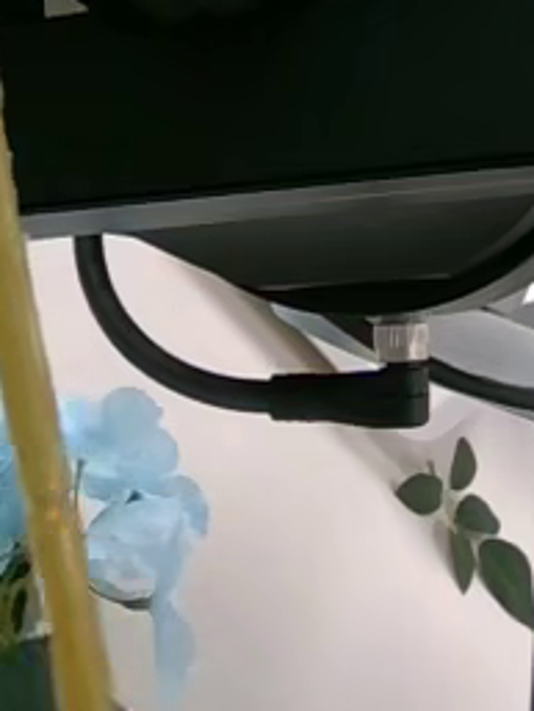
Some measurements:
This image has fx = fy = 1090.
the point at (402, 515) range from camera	72.8 cm
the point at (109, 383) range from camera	57.0 cm
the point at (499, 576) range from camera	77.5 cm
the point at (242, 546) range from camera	57.0 cm
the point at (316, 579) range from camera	60.4 cm
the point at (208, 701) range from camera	48.2 cm
